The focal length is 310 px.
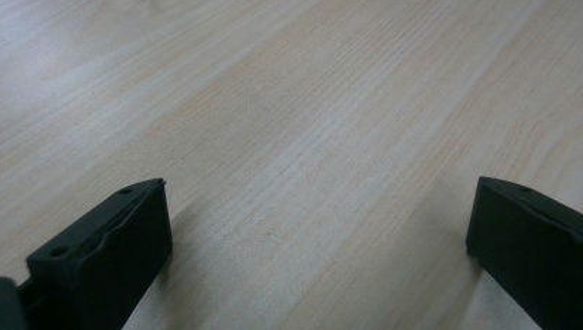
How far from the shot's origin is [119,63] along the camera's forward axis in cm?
13.8

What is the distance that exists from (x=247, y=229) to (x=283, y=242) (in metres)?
0.013

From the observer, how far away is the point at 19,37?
0.146 meters

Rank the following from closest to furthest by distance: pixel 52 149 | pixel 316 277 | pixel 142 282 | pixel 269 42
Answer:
pixel 142 282 < pixel 316 277 < pixel 52 149 < pixel 269 42

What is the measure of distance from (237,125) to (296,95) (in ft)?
0.091

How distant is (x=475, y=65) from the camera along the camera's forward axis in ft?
0.453

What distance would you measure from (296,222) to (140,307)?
0.176 ft

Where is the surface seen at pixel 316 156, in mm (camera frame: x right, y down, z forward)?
(9, -3, 116)

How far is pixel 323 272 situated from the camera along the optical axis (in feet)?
0.317

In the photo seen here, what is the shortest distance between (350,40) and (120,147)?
0.359 ft

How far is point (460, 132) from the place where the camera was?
0.121 m

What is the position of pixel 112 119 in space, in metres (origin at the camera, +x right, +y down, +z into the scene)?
(-0.072, -0.018, 0.124)

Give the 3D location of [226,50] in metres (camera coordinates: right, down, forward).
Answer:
(-0.030, -0.052, 0.142)

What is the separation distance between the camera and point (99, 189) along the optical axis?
0.360 ft

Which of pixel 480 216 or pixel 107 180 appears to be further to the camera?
pixel 107 180

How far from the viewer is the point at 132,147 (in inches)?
4.64

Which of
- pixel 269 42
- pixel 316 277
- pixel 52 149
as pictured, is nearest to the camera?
pixel 316 277

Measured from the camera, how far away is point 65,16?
0.503 feet

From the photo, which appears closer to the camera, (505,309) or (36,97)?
(505,309)

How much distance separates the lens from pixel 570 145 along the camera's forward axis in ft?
0.387

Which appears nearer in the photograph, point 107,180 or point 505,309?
point 505,309

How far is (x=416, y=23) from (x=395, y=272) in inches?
4.72
